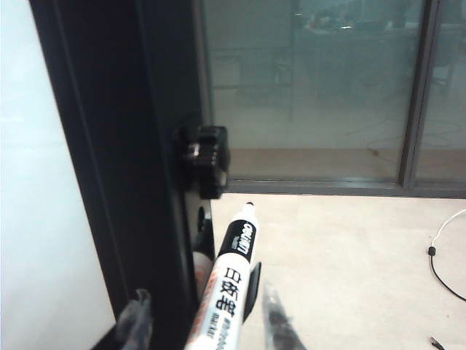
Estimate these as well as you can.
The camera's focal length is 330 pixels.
<question>Which gripper-frame move puts the fingers right at the black knob at (207, 154)?
[A] 0.0 cm right / 3.7 cm down / 2.1 cm forward
[B] 0.0 cm right / 3.7 cm up / 2.1 cm forward</question>
<answer>B</answer>
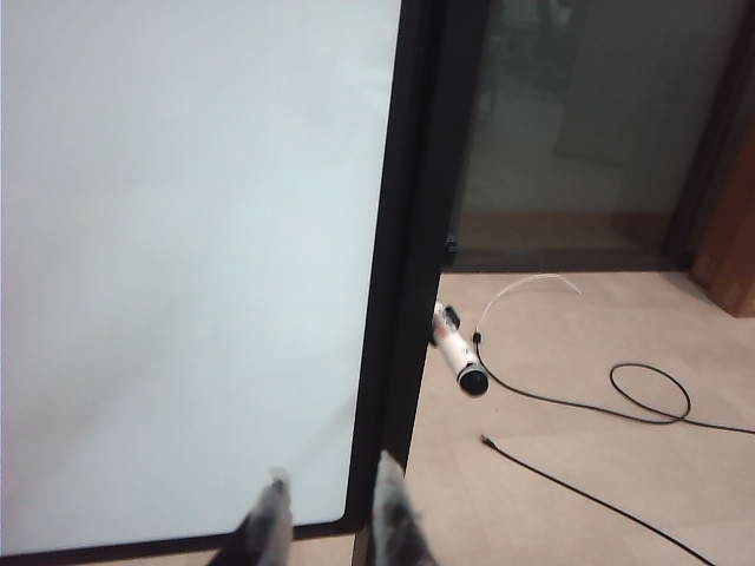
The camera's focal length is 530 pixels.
<question>Which gripper-frame move puts the fingers right at the whiteboard at (192, 142)?
[A] 8.2 cm right / 0.8 cm up / 17.9 cm forward
[B] 8.2 cm left / 0.8 cm up / 17.9 cm forward</question>
<answer>B</answer>
